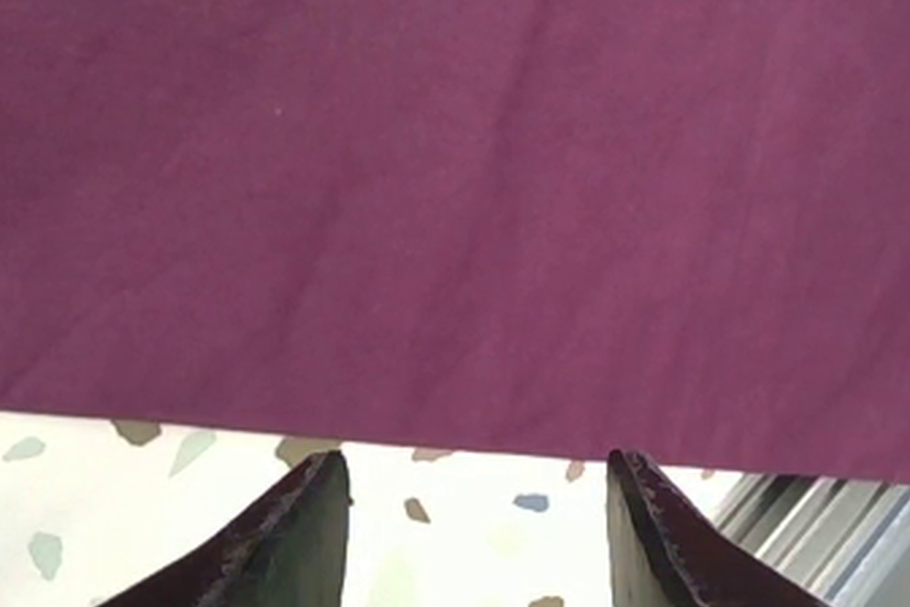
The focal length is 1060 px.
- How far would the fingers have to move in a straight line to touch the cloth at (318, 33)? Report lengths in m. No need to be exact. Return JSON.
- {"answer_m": 0.14}
